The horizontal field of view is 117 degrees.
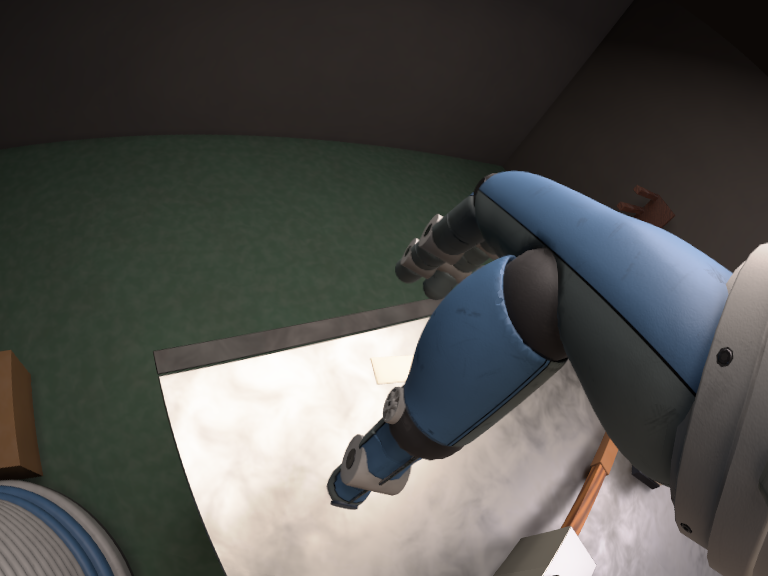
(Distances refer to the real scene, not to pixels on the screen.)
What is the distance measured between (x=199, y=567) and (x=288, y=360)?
2.805 feet

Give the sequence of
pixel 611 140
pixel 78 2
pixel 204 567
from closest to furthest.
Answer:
pixel 204 567 < pixel 78 2 < pixel 611 140

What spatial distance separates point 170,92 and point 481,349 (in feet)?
6.565

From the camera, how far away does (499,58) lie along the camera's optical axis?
219.3 cm

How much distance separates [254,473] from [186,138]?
75.74 inches

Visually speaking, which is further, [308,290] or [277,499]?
[308,290]

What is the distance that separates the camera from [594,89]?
2.500 m

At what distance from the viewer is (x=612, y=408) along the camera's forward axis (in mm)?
76

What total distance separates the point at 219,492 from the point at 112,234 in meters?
1.348

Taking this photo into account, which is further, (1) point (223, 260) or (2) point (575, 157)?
(2) point (575, 157)

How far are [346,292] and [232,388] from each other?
1210mm

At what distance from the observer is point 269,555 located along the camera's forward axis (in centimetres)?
30.4

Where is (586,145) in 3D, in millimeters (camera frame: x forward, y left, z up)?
(2684, -1701, 1197)

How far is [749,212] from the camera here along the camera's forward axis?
169.7 cm

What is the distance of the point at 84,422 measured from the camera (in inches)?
32.54

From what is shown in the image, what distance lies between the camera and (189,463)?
0.326 m

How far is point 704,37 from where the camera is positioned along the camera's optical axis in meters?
1.615

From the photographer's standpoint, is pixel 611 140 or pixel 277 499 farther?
pixel 611 140

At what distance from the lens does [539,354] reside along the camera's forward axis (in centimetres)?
11.2

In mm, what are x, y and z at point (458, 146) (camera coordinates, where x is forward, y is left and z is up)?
(2886, -610, 1158)

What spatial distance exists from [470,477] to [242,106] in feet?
6.576

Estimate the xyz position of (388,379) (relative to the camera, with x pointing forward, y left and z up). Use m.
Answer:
(0.500, -0.006, -0.124)

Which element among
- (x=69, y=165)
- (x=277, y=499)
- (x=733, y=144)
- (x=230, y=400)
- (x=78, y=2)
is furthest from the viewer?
(x=733, y=144)
